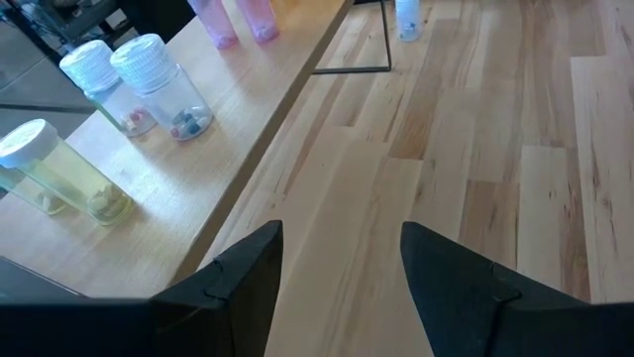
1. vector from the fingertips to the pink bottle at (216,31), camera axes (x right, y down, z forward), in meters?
(-0.103, -0.154, 0.178)
